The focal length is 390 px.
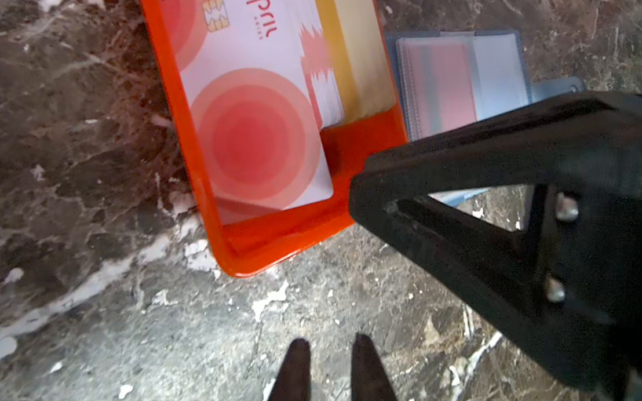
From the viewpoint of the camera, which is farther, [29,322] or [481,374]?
[481,374]

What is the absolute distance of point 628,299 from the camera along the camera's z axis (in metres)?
0.096

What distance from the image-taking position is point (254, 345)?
0.594 feet

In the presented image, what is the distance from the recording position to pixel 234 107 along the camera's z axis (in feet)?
0.487

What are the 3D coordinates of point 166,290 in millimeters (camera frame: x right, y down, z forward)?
(-60, 31, 160)

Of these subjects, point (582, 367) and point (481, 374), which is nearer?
point (582, 367)

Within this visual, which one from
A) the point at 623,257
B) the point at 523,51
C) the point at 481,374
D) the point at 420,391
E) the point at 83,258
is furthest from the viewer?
the point at 523,51

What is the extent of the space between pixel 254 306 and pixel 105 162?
8.3 cm

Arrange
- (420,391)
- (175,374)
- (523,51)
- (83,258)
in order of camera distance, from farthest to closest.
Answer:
(523,51) > (420,391) > (175,374) > (83,258)

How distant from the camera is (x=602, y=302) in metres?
0.099

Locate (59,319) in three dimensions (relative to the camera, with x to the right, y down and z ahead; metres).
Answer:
(-0.088, 0.036, 0.141)

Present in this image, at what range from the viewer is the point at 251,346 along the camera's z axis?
18.1cm

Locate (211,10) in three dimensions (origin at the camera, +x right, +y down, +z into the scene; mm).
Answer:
(-42, -68, 141)

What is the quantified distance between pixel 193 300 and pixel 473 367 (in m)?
0.192

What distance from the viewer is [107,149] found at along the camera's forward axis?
0.144m

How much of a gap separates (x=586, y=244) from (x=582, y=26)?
38.2 centimetres

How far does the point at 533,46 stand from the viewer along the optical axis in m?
0.317

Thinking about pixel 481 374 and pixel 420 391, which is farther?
pixel 481 374

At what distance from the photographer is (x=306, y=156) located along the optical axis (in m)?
0.149

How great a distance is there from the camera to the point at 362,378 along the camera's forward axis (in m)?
0.083

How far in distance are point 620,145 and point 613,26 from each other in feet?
1.519

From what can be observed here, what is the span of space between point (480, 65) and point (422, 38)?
61 millimetres

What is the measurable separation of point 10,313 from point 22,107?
6.2cm
